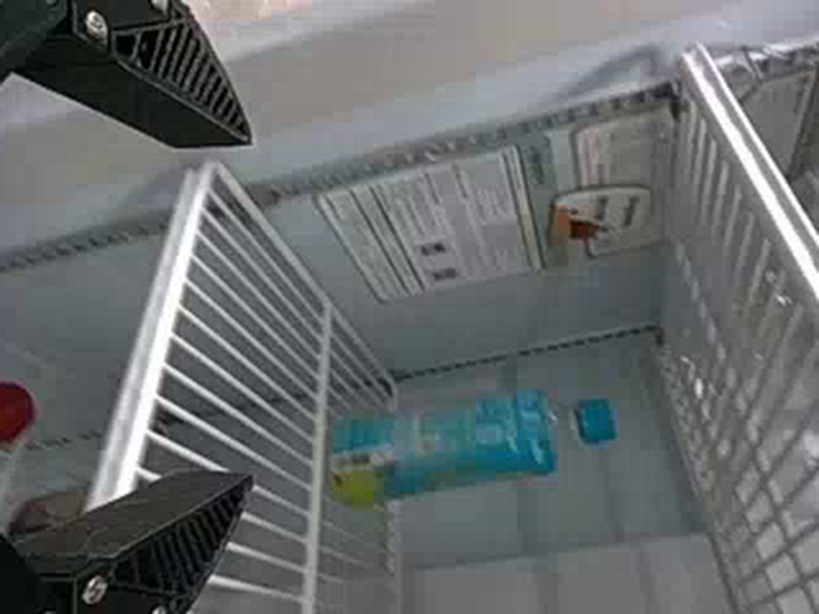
Sanity check: how long is the blue bottle really? [cm] Answer: Around 15.9cm.
open gripper how much for the blue bottle? [cm] Answer: Around 5.2cm.
what depth is the blue bottle at
[cm] Answer: Around 38.0cm.
